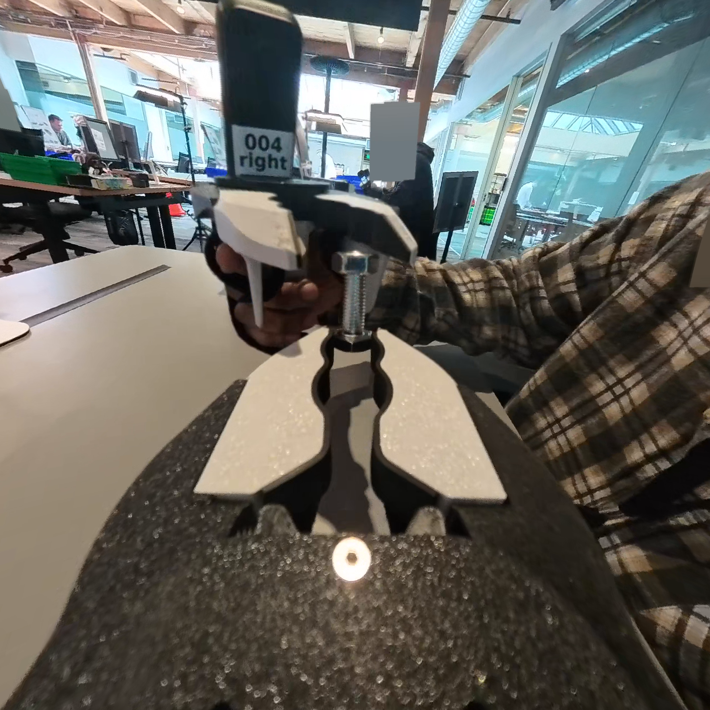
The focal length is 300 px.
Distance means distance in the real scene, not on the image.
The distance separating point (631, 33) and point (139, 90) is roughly 12.7 feet.
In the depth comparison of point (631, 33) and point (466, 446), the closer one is point (466, 446).
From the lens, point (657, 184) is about 6.6 feet away.
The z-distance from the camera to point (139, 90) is 7.6 feet.
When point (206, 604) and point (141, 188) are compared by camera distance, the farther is point (141, 188).
